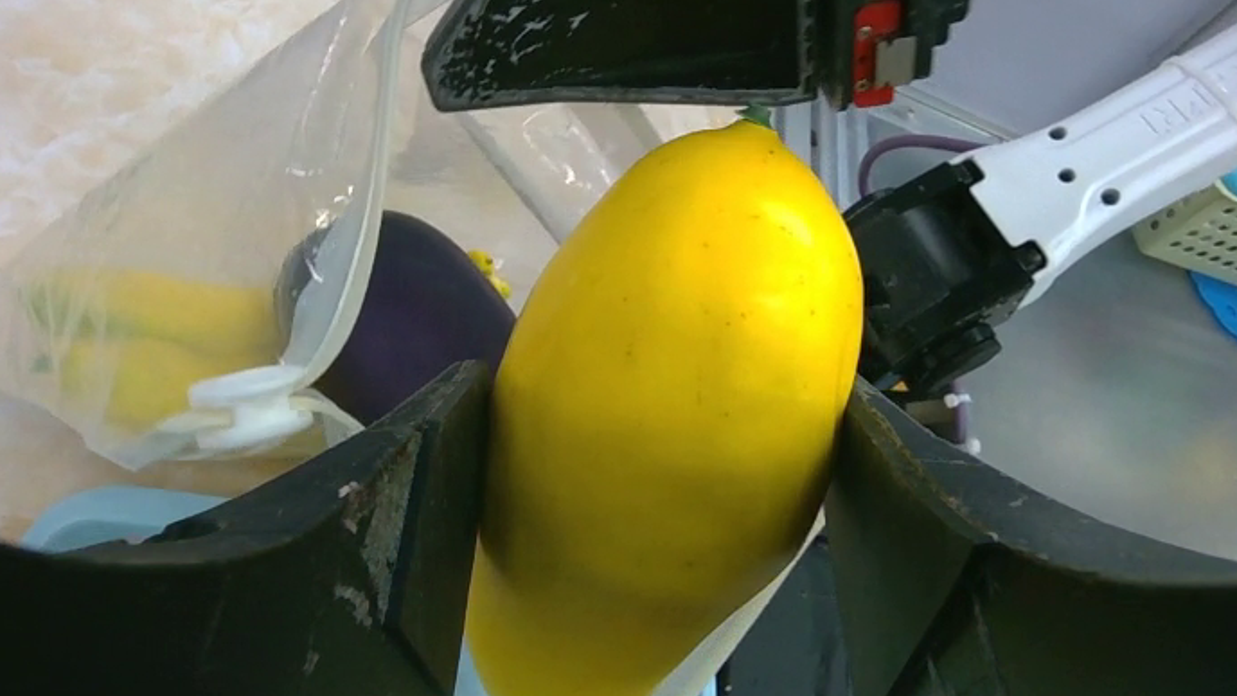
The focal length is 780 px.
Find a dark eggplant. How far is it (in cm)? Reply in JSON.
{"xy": [434, 315], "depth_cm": 26.2}
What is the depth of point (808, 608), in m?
0.38
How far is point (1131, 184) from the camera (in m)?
0.33
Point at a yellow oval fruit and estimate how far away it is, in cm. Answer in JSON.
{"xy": [678, 367], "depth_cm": 11.0}
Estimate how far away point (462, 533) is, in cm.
12.3
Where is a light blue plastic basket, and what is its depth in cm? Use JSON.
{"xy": [106, 513], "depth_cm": 22.4}
